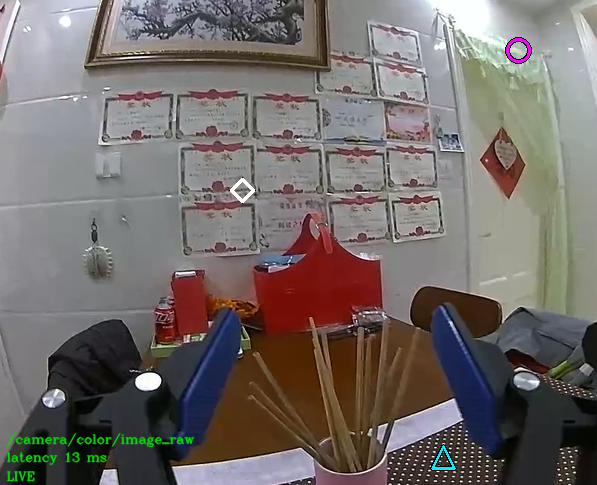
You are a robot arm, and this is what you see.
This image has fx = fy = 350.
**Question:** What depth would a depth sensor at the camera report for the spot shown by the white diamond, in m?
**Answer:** About 1.20 meters

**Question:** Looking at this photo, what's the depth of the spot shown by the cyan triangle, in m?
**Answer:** About 0.40 meters

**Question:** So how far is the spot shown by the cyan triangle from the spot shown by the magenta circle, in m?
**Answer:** About 2.22 meters

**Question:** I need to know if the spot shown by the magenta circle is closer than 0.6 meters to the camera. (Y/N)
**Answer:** N

